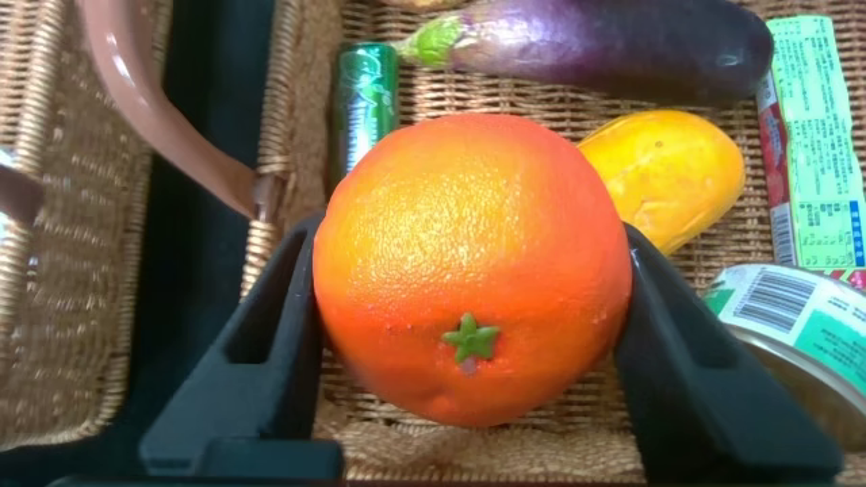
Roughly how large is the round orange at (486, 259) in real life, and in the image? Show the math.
Real size ~ 6.6 cm
Opposite edges: (331, 337), (610, 197)
Size in pixels = sqrt((610 - 331)**2 + (337 - 197)**2) = 312 px
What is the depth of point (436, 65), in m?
0.216
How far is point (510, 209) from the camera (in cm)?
8.2
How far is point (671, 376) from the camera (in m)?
0.079
